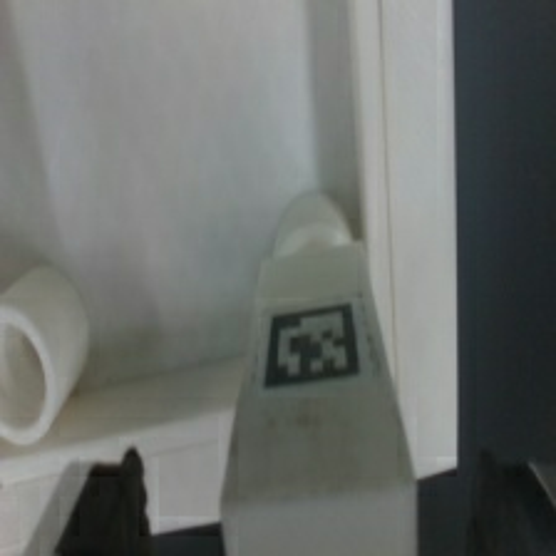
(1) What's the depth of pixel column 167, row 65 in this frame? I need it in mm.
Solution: around 146 millimetres
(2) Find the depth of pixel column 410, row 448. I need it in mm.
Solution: around 145 millimetres
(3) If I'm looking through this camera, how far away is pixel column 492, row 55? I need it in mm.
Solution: around 143 millimetres
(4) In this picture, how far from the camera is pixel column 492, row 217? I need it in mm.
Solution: around 154 millimetres
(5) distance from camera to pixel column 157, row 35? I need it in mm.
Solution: around 144 millimetres
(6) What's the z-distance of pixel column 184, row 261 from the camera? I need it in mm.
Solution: around 161 millimetres
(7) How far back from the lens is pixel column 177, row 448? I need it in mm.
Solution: around 148 millimetres
